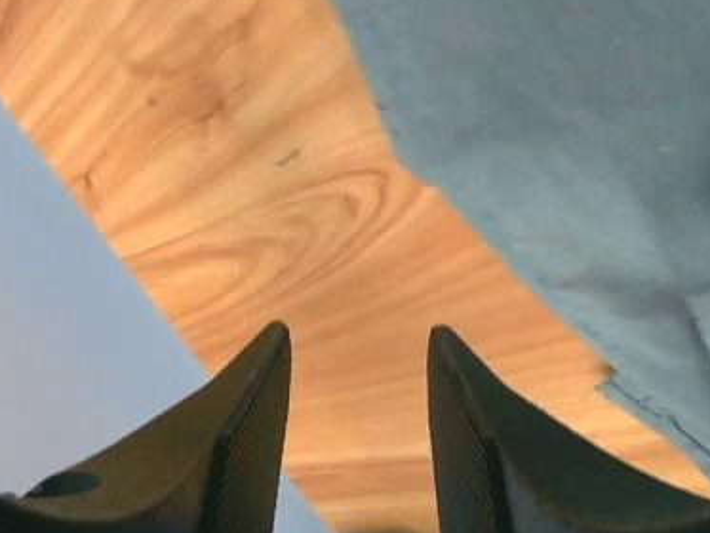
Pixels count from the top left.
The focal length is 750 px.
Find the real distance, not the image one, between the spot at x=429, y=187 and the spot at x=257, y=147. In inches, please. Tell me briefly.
About 2.6 in.
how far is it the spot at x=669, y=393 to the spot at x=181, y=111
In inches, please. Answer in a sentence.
I'd say 7.4 in.
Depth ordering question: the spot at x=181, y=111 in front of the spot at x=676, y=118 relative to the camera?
No
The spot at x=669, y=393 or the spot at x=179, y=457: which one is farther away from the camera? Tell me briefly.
Looks like the spot at x=669, y=393.
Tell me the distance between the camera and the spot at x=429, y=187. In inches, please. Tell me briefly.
9.1 in or so.
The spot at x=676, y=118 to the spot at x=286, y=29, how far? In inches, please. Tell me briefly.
Straight line: 4.6 in.
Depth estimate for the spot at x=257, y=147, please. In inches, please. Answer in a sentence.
It's 10.2 in away.
